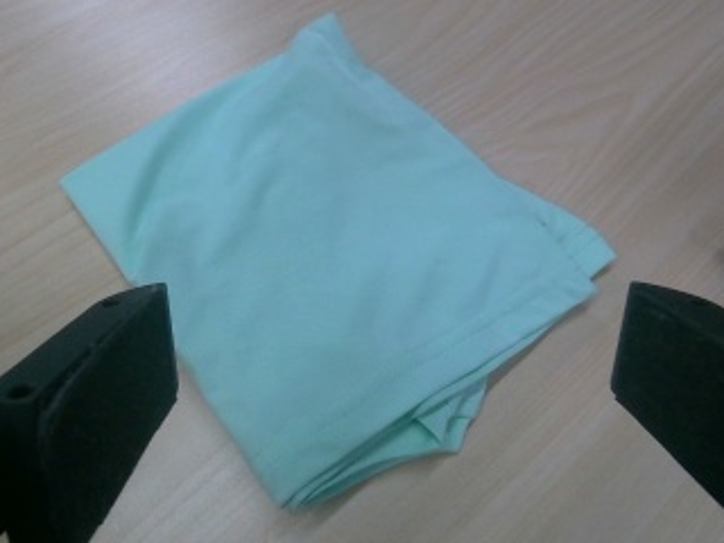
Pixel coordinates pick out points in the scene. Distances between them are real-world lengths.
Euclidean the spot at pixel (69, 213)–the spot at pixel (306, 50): 5.8 inches
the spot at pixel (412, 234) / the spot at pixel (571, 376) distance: 3.5 inches
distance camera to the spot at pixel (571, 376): 8.0 inches
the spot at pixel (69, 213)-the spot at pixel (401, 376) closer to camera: the spot at pixel (401, 376)
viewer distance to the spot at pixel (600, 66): 11.6 inches
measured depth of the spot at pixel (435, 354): 7.2 inches
